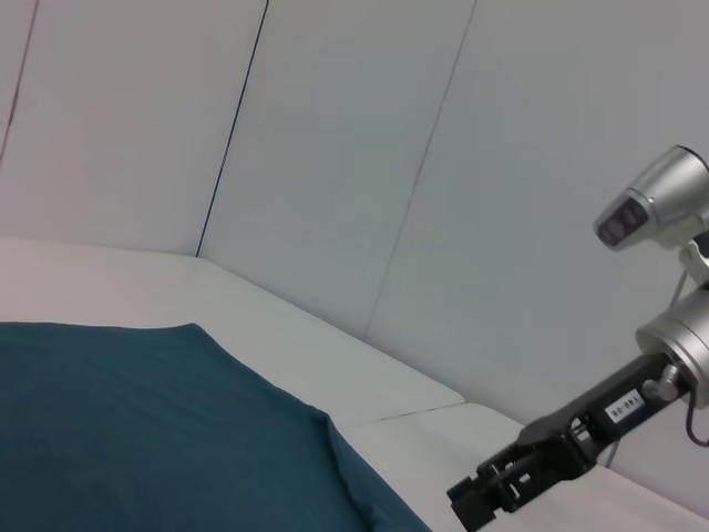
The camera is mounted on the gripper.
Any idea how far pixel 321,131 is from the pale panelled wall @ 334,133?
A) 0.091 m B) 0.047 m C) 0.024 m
C

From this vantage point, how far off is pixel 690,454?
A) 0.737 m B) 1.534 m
A

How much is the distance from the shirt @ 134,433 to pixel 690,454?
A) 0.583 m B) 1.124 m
A

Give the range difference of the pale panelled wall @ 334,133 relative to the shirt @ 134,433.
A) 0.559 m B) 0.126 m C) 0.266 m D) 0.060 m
A

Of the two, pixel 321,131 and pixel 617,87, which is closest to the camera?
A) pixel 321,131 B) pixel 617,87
B

